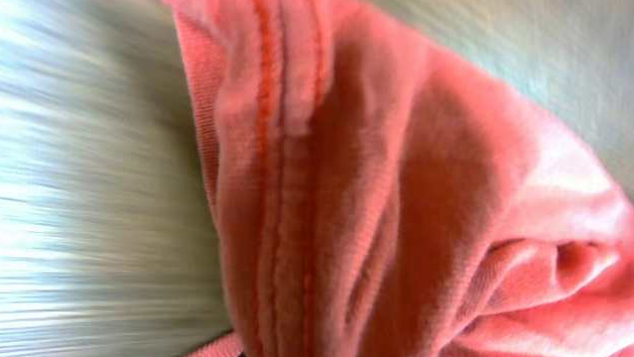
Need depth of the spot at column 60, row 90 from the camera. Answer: 62 mm
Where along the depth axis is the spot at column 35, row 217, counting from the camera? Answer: 68 mm
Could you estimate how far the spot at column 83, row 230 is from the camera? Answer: 72 mm
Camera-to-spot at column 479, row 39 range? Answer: 93 mm
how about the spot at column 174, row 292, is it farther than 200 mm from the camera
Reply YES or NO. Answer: NO
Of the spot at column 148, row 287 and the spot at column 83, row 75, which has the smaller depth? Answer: the spot at column 83, row 75
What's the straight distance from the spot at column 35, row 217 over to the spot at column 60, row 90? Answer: 28 mm
